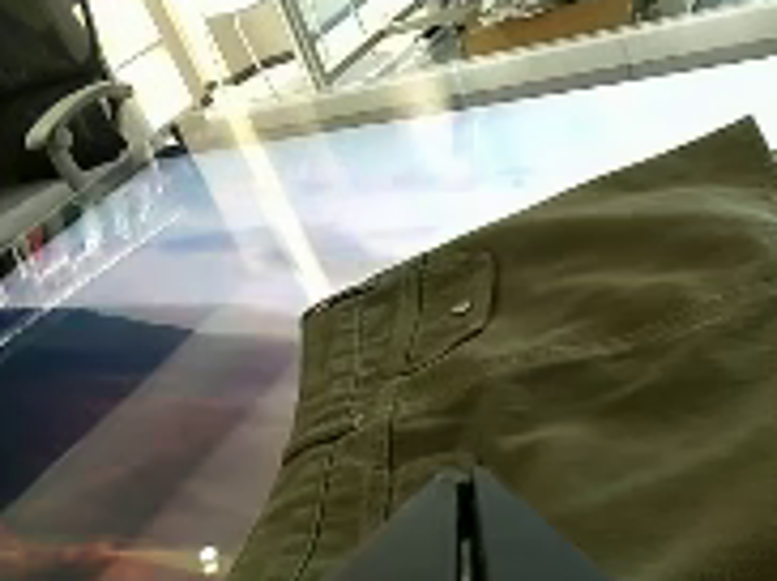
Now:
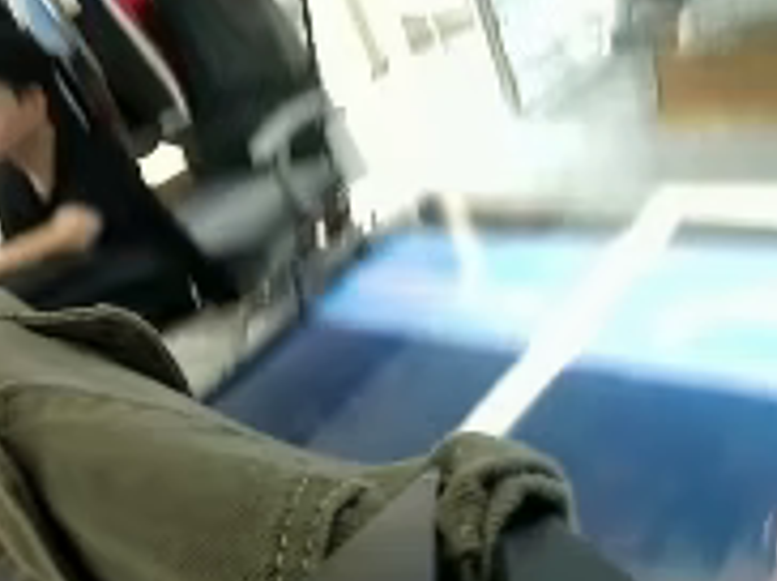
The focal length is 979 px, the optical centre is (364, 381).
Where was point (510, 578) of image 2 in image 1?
on the gripper
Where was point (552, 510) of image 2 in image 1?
on the gripper
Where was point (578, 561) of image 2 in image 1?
on the gripper
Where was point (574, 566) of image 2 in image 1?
on the gripper
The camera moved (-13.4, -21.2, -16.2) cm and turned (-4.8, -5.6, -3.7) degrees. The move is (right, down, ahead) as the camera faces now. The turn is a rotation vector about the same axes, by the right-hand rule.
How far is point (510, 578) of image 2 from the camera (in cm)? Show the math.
Same point in image 1: it moves with the camera, so can't triangulate
Depth ≈ 12.9 cm
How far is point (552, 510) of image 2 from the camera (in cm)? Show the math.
Same point in image 1: it moves with the camera, so can't triangulate
Depth ≈ 14.4 cm
